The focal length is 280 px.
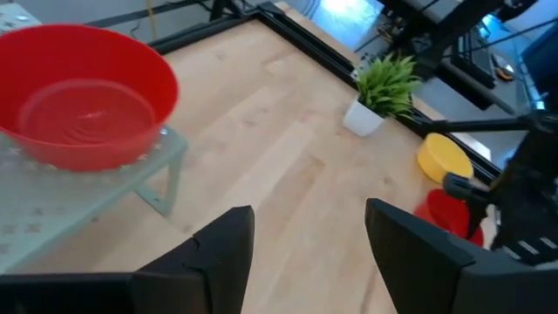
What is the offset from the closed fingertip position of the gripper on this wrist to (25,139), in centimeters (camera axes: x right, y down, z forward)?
(-14.9, -3.0, 4.2)

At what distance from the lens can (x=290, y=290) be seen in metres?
0.347

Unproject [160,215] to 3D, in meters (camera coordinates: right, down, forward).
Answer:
(-0.145, 0.068, 0.339)

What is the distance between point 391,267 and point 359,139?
1.710 ft

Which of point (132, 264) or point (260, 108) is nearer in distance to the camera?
point (132, 264)

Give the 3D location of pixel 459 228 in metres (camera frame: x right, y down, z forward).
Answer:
(0.311, 0.119, 0.487)

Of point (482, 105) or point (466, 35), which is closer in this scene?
point (482, 105)

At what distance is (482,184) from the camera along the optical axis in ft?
2.209

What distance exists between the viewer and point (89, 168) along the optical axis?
0.196 m

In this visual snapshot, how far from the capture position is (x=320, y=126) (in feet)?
1.839

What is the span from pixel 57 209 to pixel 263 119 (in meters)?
0.362

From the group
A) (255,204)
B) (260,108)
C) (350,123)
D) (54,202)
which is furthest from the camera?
(350,123)

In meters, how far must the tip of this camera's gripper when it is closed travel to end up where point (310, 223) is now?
0.316

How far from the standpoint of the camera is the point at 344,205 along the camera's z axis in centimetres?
46.2

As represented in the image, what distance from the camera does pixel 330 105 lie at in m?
0.613

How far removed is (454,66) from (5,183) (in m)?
1.098

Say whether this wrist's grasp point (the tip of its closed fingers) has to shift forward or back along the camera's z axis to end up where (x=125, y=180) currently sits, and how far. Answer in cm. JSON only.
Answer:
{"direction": "forward", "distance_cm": 9.9}

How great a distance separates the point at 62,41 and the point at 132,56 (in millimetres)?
49

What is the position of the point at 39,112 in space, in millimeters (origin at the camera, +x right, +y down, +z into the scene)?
(-178, -34, 206)

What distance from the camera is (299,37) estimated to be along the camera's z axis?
27.84 inches

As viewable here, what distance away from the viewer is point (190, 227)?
34.5cm

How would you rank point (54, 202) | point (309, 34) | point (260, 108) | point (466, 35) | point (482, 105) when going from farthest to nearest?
point (466, 35)
point (482, 105)
point (309, 34)
point (260, 108)
point (54, 202)

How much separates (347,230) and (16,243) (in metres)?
0.378

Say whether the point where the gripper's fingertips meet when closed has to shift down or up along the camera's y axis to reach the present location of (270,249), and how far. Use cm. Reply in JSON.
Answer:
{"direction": "down", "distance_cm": 9.8}

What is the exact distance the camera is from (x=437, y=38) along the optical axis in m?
0.567

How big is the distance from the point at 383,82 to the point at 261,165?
10.39 inches

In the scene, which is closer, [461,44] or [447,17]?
[447,17]
